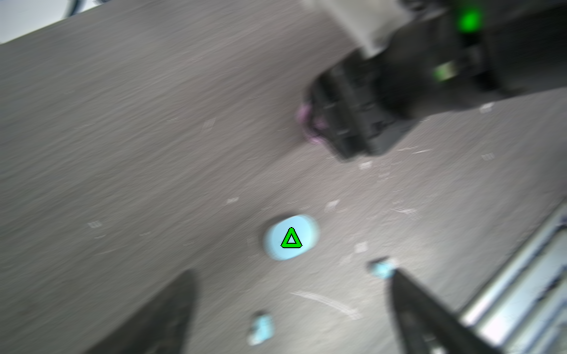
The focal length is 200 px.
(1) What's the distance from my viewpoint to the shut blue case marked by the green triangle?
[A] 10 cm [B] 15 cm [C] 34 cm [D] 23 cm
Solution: D
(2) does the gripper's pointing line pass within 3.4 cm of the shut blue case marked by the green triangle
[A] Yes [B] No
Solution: B
